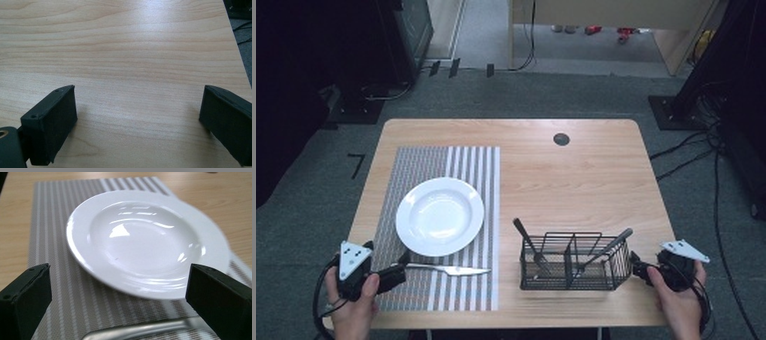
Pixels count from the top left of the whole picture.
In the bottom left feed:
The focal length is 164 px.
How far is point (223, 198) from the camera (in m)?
0.363
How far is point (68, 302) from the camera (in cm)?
18.2
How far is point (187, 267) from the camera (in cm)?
20.3
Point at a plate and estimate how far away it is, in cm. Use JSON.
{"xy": [148, 243], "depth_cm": 24.5}
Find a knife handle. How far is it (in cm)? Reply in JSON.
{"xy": [140, 333], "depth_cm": 16.0}
